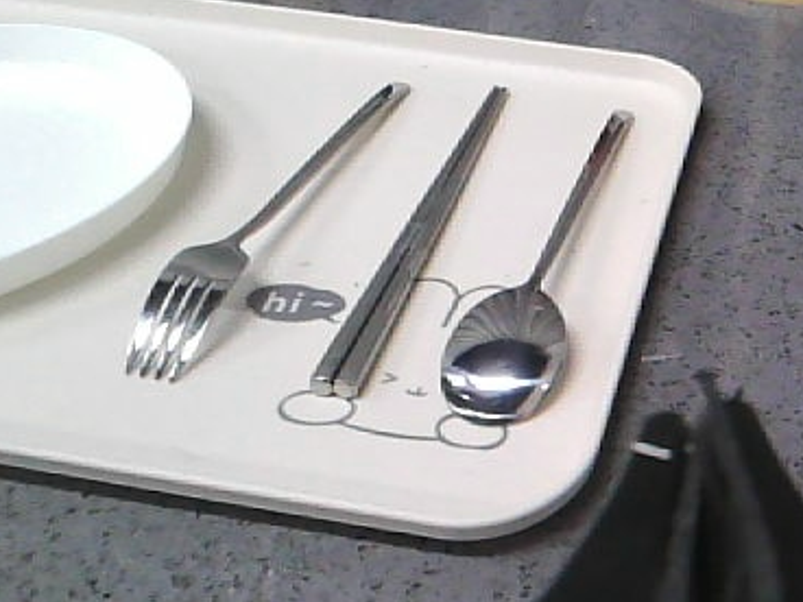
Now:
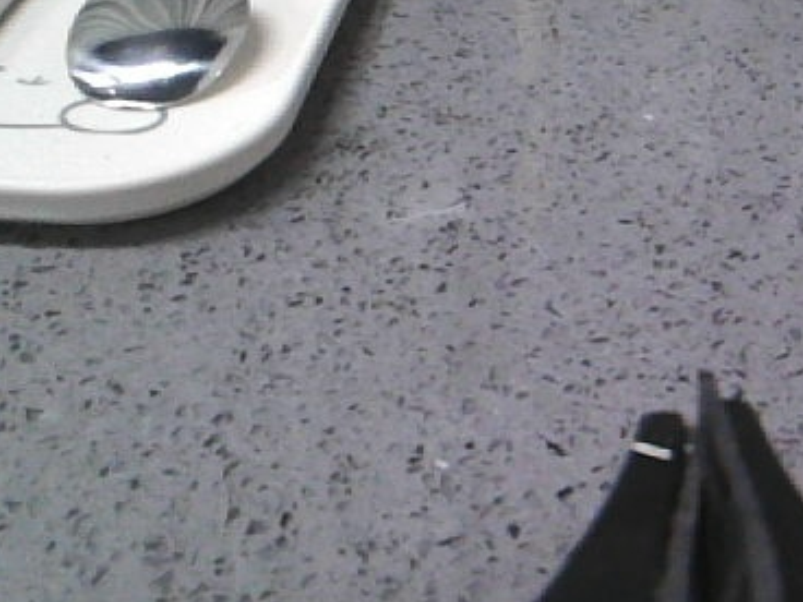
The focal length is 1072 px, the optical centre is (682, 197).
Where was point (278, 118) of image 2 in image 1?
[588, 455]
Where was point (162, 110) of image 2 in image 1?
[504, 426]
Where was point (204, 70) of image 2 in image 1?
[533, 385]
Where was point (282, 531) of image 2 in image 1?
out of view
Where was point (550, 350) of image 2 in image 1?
out of view
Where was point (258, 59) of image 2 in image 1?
[571, 378]
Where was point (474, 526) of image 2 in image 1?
out of view
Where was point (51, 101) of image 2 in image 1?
[429, 413]
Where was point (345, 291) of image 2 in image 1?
out of view
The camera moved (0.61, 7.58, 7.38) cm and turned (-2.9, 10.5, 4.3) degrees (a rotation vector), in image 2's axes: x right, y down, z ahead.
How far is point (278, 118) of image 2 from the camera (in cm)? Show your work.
In image 1: (588, 455)
Lens distortion: small
Corrected for the turn = (588, 455) rotated by (2.9, -10.5, -4.3) degrees = (405, 419)
Shift in y = 419 - 118 = 301 px
Pixels from centre = 419 - 197 = 222 px
Depth = (focal length * move down - pixels from centre * move ahead) / shift = (1072 * 7.58 - 222 * 7.38) / 301 = (8125.76 - 1638.36) / 301 = 6487.4 / 301 = 21.6 cm
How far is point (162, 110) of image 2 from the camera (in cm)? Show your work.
In image 1: (504, 426)
Lens distortion: small
Corrected for the turn = (504, 426) rotated by (2.9, -10.5, -4.3) degrees = (313, 400)
Shift in y = 400 - 110 = 290 px
Pixels from centre = 400 - 197 = 203 px
Depth = (focal length * move down - pixels from centre * move ahead) / shift = (1072 * 7.58 - 203 * 7.38) / 290 = (8125.76 - 1498.14) / 290 = 6627.62 / 290 = 22.9 cm
